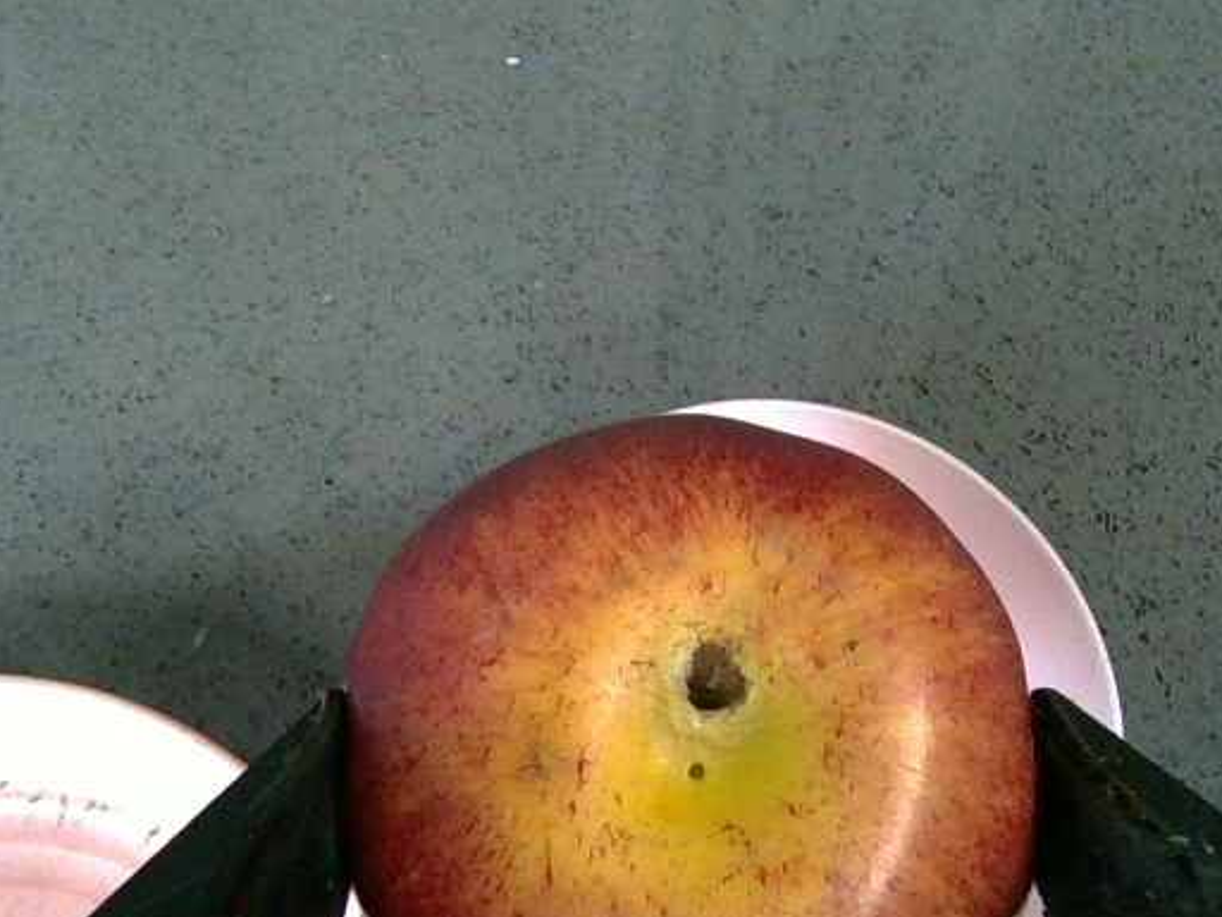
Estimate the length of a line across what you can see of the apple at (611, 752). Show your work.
Real size ~ 6.4 cm
Endpoints: (351, 757), (1031, 744)
Apparent size = sqrt((1031 - 351)**2 + (757 - 744)**2) = 680 px
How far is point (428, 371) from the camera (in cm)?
26.4
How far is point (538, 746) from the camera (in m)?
0.081
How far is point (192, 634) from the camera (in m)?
0.230
